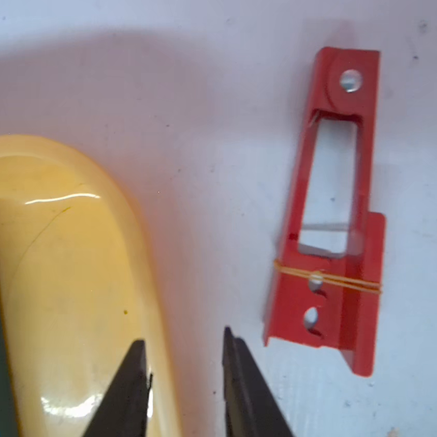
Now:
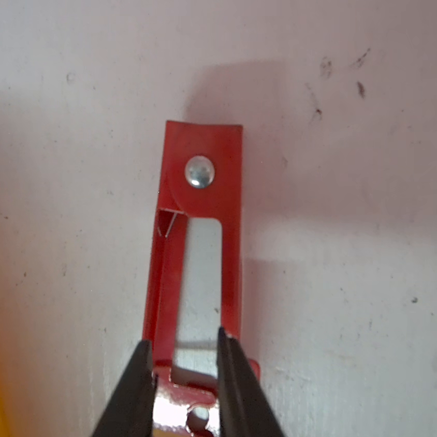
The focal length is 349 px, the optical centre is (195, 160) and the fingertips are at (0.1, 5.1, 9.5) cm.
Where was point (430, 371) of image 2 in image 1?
out of view
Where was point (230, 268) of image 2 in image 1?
[366, 156]
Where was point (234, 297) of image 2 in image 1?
[364, 175]
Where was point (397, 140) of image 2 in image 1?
out of view
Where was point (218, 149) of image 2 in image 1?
[363, 66]
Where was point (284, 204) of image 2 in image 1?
[388, 122]
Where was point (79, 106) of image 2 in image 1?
[235, 44]
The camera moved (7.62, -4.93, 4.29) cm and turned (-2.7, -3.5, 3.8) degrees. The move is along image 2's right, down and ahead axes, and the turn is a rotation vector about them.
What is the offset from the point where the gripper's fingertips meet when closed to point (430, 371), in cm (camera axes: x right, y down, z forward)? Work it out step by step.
Match in image 1: out of view, so can't triangulate
Estimated depth ≈ 12.5 cm
Right of the camera ≈ 8.4 cm
Down from the camera ≈ 7.1 cm
Offset = (right, down, depth) - fingertips = (8.4, 7.1, 12.5) - (0.1, 5.1, 9.5) = (8.3, 2.0, 3.0) cm
Between the fingers? no
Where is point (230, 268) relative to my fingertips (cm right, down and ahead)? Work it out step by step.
Match in image 1: (366, 156)
Lens distortion: small
Without the rotation = (366, 156) rotated by (2.7, 3.5, -3.8) degrees = (393, 127)
Shift in x = 393 - 230 = 163 px
Pixels from centre = 393 - 195 = 198 px
Depth = (focal length · move right - pixels from centre · move ahead) / shift = (349 · 7.62 - 198 · 4.29) / 163 = (2659.38 - 849.42) / 163 = 1809.96 / 163 = 11.1 cm
Right of the camera ≈ 1.1 cm
Down from the camera ≈ 3.2 cm
Offset = (right, down, depth) - fingertips = (1.1, 3.2, 11.1) - (0.1, 5.1, 9.5) = (1.0, -1.9, 1.6) cm
Between the fingers? no
